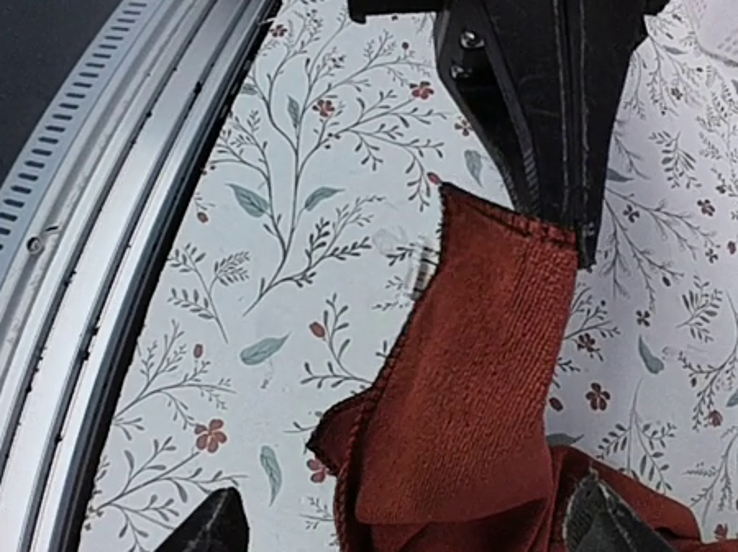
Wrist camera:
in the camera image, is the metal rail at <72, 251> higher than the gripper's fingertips yes
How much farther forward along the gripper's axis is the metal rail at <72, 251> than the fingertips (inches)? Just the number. 8.4
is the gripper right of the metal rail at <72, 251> yes
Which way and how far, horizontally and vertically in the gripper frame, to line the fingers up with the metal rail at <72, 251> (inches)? 8.2 to the left and 2.3 down
